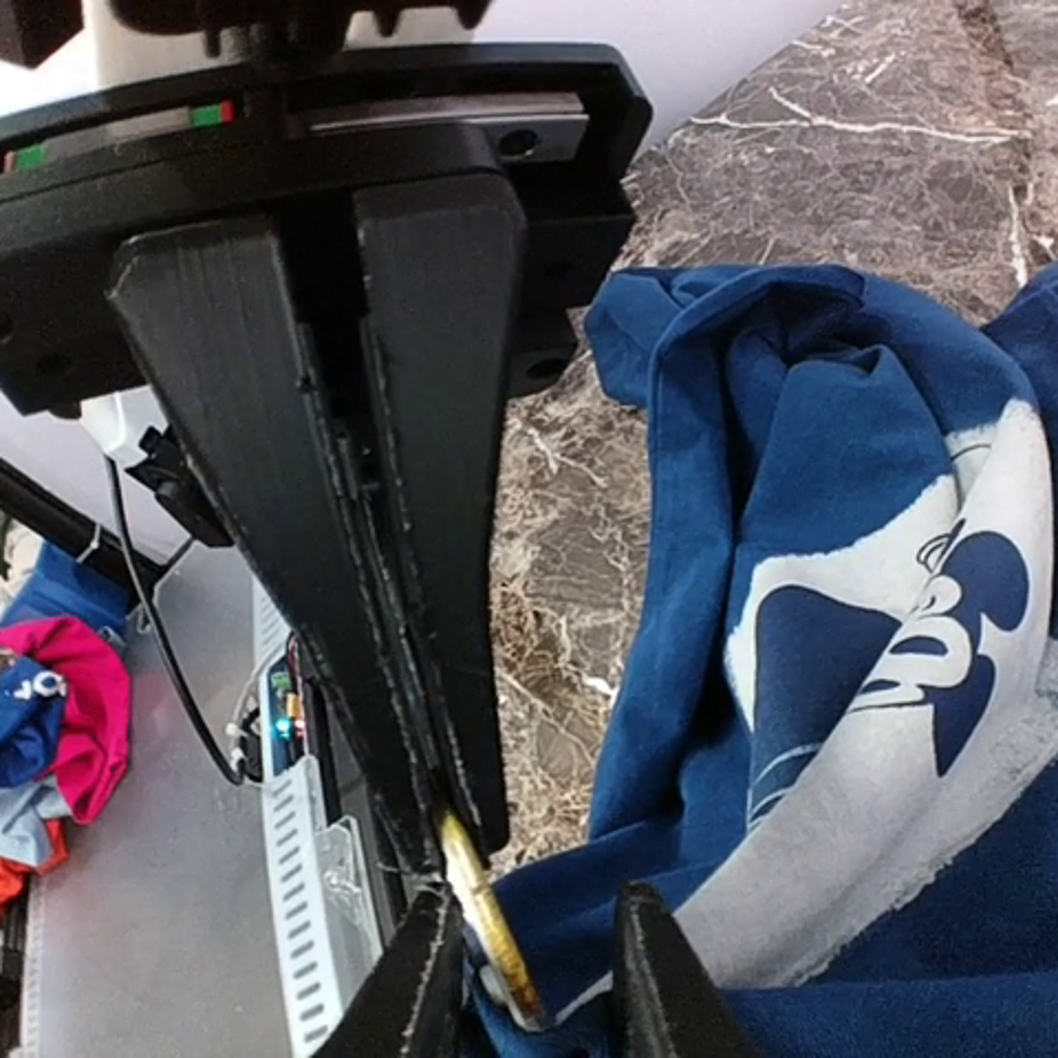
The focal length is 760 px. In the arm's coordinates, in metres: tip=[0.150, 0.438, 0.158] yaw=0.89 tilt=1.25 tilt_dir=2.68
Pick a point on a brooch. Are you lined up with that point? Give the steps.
Brooch: pixel (477, 909)
Going straight down, the gripper lands at: (543, 913)
Gap right in the picture ≈ 0.003 m
Gap up in the picture ≈ -0.003 m
Picture right, in the arm's axes = (cos(yaw), sin(yaw)) = (cos(0.89), sin(0.89)) = (0.629, 0.777)
Picture up, in the arm's axes = (-sin(yaw), cos(yaw)) = (-0.777, 0.629)
Move = gap right × picture right + gap up × picture up = 0.003 × (0.629, 0.777) + (-0.003) × (-0.777, 0.629) = (0.004, 0.000) m
New position = tip + move = (0.150, 0.438) + (0.004, 0.000) = (0.154, 0.438) m
Distance to move = √(0.004² + 0.000²) = 0.004 m
Lined up (within 0.02 m)? 0.004 < 0.02, so yes
